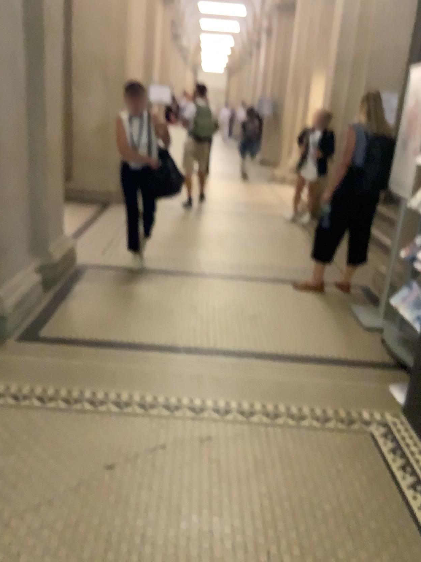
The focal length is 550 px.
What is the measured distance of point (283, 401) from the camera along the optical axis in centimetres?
291

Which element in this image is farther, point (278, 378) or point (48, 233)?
point (48, 233)

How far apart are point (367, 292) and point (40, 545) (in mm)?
3363

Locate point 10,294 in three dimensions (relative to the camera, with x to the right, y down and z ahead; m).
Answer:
(-1.27, 0.09, 3.46)

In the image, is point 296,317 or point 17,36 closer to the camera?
point 17,36

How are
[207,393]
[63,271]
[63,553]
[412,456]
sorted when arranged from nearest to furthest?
[63,553], [412,456], [207,393], [63,271]

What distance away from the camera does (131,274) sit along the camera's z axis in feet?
15.7

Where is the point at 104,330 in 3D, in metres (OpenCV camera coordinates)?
(-0.71, 0.33, 3.61)

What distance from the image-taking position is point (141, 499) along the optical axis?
2078 millimetres

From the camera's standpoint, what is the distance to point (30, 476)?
2.15m

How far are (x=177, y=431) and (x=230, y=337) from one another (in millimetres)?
1173

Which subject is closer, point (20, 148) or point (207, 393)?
point (207, 393)

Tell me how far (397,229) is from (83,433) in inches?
127

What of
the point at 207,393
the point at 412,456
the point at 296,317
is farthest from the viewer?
the point at 296,317

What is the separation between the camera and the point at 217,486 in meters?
2.19

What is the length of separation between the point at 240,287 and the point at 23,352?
6.52ft

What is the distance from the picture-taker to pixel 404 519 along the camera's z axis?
2.11 meters

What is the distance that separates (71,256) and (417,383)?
296 centimetres

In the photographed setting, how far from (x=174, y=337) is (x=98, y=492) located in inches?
61.5

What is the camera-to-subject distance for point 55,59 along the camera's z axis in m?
4.17

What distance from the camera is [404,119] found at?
12.5 feet

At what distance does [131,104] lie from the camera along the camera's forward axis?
473 centimetres

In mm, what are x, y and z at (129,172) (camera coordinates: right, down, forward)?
(-724, -959, 4885)
